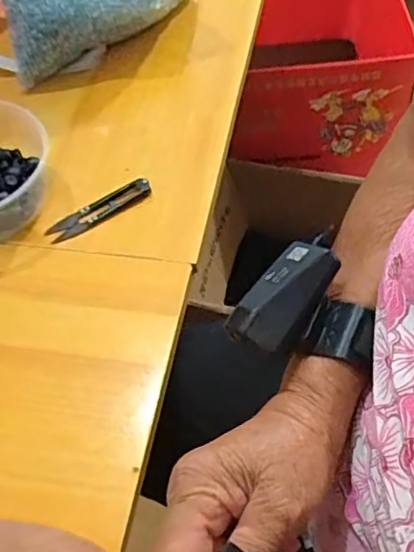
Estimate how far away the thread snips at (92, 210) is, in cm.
52.3
